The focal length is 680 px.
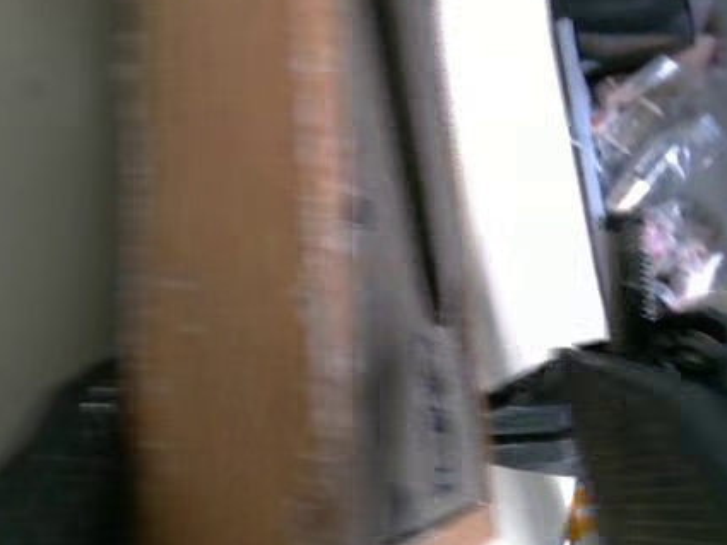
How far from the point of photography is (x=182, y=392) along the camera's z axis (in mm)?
69

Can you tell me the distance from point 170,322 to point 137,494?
0.019m

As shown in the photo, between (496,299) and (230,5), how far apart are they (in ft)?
0.865

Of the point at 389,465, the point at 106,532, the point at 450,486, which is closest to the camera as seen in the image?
the point at 106,532

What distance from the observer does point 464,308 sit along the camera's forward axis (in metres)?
0.164

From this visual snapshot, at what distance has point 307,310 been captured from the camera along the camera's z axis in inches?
2.76

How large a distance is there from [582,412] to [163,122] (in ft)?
0.226

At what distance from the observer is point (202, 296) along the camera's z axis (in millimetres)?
71

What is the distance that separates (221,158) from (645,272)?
0.200 m

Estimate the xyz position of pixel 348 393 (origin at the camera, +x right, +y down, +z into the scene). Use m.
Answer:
(-0.002, 0.013, 0.071)

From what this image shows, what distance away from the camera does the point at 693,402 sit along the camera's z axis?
0.255 feet

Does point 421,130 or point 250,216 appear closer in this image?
point 250,216

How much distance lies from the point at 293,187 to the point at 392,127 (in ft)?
0.156

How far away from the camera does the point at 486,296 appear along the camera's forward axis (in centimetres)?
31.3

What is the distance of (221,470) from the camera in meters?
0.067

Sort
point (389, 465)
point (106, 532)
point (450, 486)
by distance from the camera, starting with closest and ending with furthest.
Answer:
point (106, 532), point (389, 465), point (450, 486)

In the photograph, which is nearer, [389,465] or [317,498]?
[317,498]

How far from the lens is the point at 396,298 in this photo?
111mm

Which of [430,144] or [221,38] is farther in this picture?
[430,144]

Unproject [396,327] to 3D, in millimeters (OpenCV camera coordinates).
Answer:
(5, 9, 109)

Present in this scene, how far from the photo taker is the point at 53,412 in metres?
0.070

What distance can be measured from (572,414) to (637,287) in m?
0.150

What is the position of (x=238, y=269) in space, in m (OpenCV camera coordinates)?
(-0.013, 0.000, 0.071)
